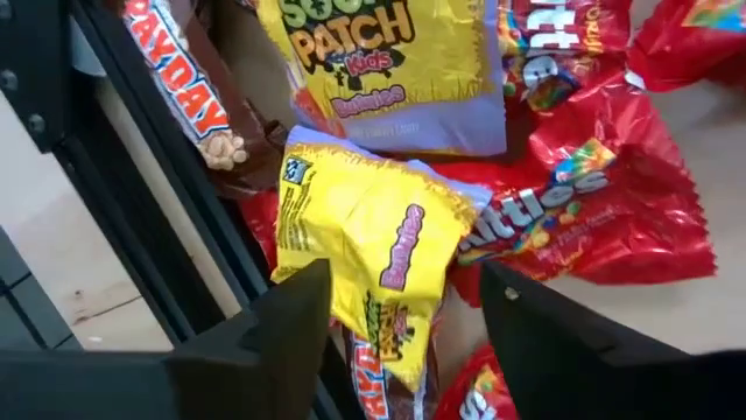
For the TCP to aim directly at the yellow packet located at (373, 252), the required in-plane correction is 0.011 m left and 0.007 m up.
